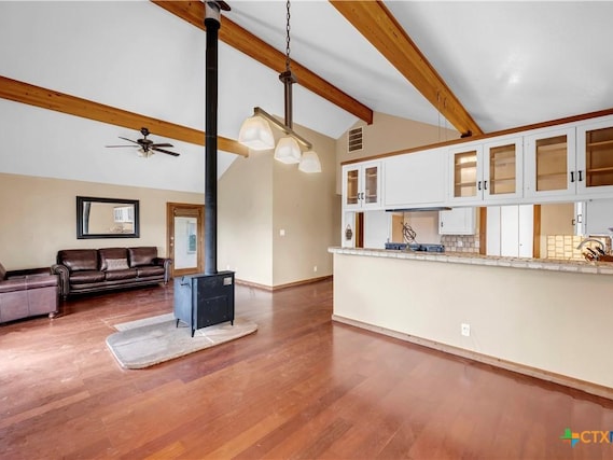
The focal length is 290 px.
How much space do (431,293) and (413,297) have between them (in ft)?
0.72

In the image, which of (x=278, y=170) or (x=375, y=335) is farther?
(x=278, y=170)

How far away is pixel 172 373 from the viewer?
2.59m

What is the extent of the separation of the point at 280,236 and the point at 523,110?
14.4 ft

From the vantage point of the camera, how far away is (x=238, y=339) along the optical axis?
3328mm

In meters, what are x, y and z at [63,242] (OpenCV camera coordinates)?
(-5.01, 0.27, 5.92)

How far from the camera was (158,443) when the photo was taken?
1.75m

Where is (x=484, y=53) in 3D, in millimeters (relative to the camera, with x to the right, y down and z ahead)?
(1508, -1499, 2422)

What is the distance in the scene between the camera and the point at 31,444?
68.4 inches

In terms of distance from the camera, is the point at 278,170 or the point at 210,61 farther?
the point at 278,170

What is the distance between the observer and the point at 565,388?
91.6 inches

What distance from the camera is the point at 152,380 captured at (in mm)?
2464

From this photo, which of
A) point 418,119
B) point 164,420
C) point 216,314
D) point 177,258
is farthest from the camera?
point 177,258

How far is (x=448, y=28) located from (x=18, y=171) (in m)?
7.21

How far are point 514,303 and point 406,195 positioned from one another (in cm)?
160

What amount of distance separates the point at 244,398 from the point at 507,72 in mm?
3585

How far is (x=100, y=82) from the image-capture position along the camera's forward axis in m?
4.02

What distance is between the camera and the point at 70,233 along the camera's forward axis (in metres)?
6.00

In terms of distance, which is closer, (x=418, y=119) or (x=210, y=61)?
(x=210, y=61)

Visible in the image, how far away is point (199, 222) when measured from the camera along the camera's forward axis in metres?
7.95

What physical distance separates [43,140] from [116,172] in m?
1.35

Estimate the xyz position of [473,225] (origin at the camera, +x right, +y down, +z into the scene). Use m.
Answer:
(2.89, -0.07, 4.93)

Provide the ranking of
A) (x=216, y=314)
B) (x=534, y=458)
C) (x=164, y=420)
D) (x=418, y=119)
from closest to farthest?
(x=534, y=458) → (x=164, y=420) → (x=216, y=314) → (x=418, y=119)
